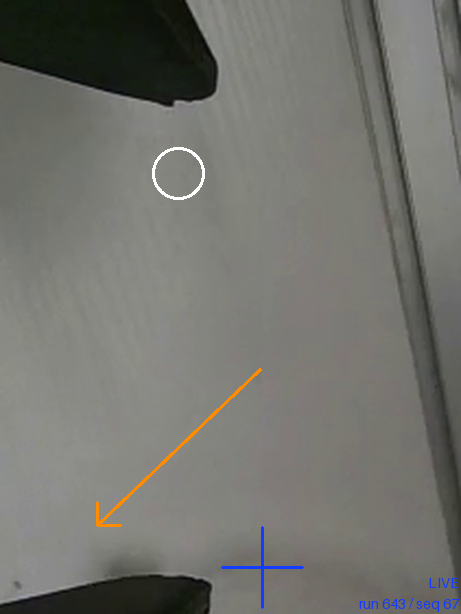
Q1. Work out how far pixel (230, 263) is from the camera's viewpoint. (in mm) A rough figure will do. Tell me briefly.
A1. Around 296 mm.

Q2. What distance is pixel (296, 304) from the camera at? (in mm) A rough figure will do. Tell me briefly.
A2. About 303 mm.

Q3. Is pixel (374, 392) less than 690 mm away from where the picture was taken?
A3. yep

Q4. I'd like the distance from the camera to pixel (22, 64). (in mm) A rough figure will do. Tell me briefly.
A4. 141 mm.

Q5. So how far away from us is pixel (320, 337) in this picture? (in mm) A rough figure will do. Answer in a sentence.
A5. Pixel (320, 337) sits about 308 mm away.

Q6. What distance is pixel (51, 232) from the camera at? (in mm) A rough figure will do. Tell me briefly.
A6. About 287 mm from the camera.

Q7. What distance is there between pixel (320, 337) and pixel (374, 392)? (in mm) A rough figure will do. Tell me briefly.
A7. Looks like 31 mm.

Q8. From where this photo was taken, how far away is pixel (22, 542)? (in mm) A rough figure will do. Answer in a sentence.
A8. I'd say 318 mm.

